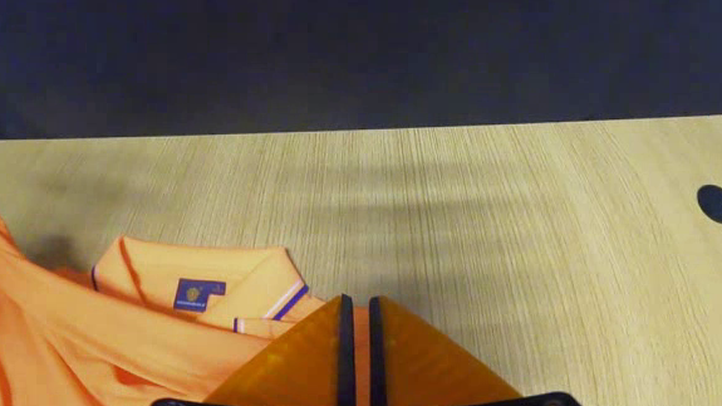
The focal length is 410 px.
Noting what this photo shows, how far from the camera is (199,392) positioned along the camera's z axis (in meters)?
0.214

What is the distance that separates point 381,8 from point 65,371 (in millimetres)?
392

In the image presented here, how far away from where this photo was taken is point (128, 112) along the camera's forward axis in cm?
35.2

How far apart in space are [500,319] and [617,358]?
0.107 metres

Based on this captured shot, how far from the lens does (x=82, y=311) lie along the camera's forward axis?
230mm

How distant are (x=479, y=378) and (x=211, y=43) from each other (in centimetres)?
31.1

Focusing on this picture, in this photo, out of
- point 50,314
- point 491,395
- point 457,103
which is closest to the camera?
point 491,395

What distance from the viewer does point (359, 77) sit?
322 millimetres

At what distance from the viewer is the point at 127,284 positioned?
10.78 inches

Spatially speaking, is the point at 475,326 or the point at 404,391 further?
the point at 475,326

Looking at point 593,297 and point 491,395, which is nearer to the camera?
point 491,395

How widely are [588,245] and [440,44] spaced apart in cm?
23.4

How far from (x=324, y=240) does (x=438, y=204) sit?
0.105 meters

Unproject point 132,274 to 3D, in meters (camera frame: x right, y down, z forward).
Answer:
(-0.178, 0.072, 0.280)

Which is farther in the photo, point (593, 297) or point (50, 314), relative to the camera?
point (593, 297)

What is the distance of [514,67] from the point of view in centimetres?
31.3

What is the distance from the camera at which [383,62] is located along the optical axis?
0.308 meters

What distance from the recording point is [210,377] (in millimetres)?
220

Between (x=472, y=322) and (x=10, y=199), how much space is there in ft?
1.677

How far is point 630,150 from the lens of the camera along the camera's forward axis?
0.363 meters

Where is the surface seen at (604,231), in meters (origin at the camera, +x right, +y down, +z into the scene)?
(0.219, 0.040, 0.319)

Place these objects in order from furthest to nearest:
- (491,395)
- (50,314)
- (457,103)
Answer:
(457,103)
(50,314)
(491,395)

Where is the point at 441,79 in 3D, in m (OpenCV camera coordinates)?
(0.070, -0.118, 0.326)
